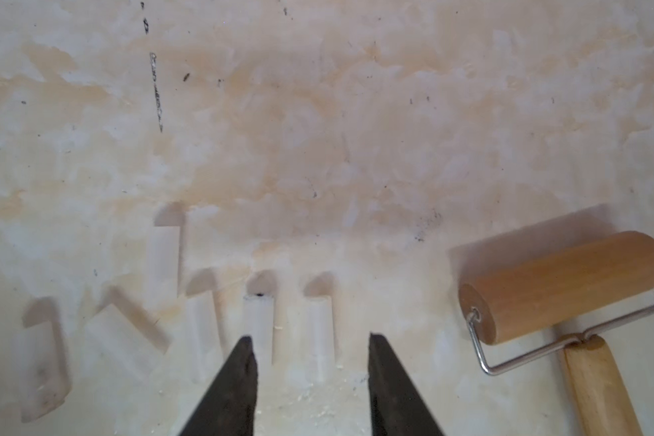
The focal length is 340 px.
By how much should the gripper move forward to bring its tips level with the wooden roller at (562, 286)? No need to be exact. 6 centimeters from the fingertips.
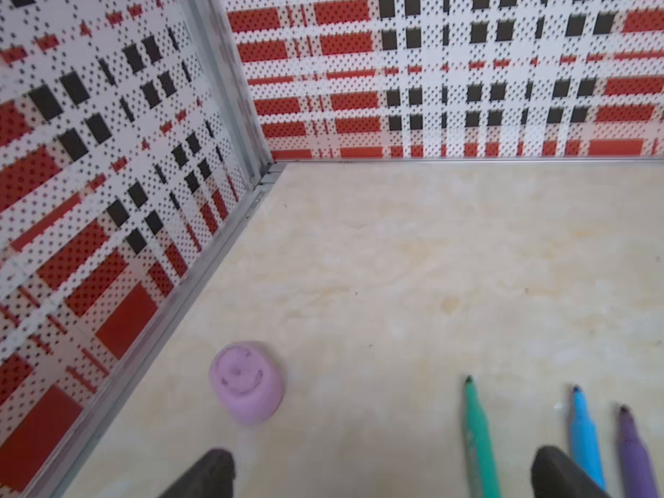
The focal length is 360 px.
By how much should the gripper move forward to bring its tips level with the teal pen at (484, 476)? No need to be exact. 8 centimeters from the fingertips.
